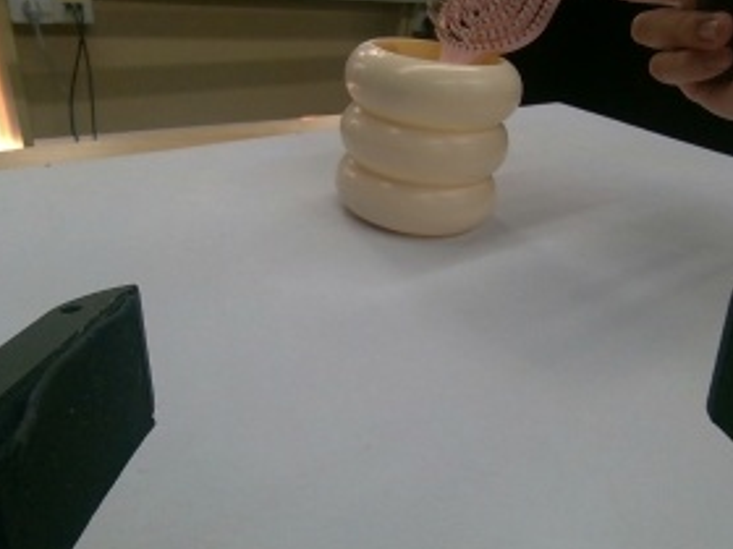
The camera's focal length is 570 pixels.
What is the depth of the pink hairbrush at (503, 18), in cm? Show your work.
Real size ~ 6.7 cm
Edges: (433, 18), (551, 18)
Size in pixels = 551 - 433 = 118 px
Depth = focal length * real size / size in pixels = 570 * 6.7 / 118 = 32.4 cm
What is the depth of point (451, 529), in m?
0.17
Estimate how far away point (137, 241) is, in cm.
30.5
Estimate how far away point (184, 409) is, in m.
0.20
